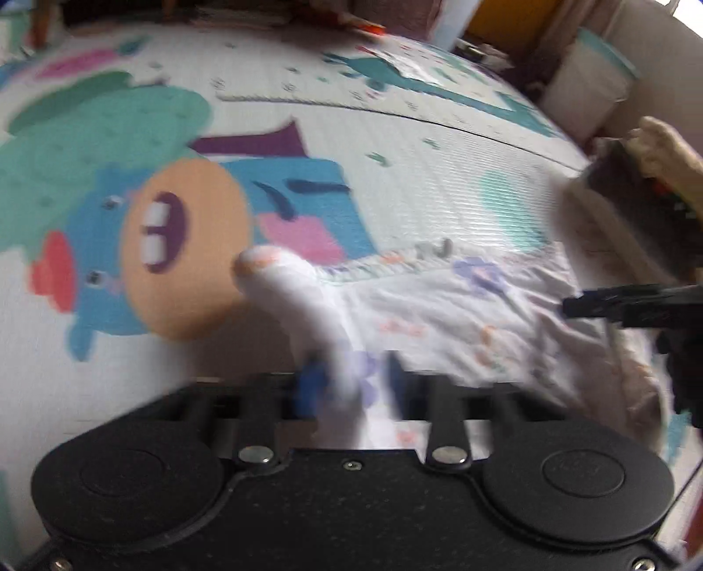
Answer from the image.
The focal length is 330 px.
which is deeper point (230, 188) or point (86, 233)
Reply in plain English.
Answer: Looks like point (230, 188).
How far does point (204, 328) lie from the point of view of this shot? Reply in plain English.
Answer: About 7.1 in.
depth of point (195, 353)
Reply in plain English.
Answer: I'd estimate 6.7 in.
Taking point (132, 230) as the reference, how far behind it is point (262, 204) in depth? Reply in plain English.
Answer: Approximately 2.0 in.
